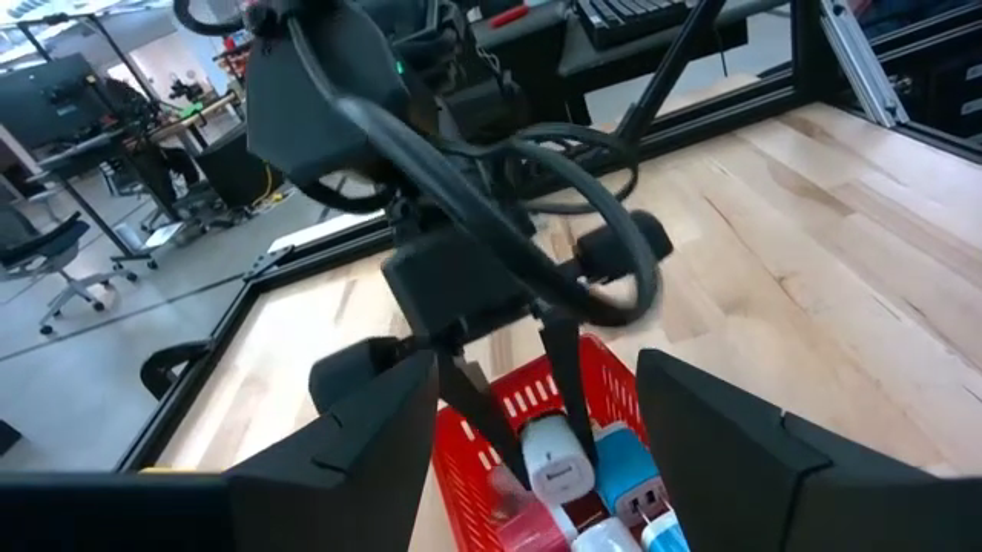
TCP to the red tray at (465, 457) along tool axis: 133 mm.
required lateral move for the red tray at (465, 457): Left.
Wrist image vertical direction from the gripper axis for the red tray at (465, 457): Down.
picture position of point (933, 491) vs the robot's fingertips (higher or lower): Lower.
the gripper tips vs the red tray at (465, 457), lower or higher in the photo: Higher.
